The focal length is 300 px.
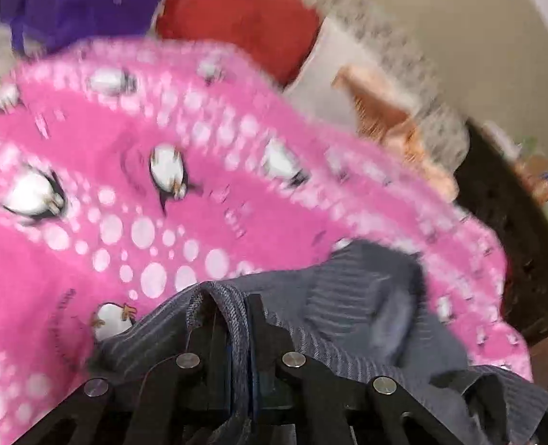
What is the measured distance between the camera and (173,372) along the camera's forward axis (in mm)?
70

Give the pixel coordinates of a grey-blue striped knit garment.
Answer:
[359, 304]

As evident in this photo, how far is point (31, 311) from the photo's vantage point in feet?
0.390

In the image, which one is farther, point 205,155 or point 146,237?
point 205,155

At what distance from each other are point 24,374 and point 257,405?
13.4 centimetres

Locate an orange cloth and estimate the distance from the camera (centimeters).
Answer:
[388,113], 67.5 centimeters

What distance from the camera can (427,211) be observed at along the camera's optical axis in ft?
1.525

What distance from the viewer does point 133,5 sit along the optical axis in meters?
0.369

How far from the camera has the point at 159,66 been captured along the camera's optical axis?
25.9 centimetres

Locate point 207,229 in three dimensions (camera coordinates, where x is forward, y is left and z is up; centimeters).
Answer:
(22.5, 5.1, -0.5)

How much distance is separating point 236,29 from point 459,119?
0.943m

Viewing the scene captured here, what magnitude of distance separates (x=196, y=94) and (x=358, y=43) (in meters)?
0.691

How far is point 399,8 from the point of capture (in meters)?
0.839

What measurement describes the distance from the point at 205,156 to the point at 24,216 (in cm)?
15.4

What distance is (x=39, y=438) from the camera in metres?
0.037

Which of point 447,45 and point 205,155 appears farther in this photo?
point 447,45

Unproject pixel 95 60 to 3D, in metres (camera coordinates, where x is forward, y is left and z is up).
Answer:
(0.236, 0.181, 0.177)

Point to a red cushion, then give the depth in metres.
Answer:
(244, 27), 0.613 metres

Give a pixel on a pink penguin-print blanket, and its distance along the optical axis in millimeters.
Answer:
(72, 208), 164 millimeters

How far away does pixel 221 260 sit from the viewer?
8.62 inches

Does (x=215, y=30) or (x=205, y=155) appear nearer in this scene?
(x=205, y=155)
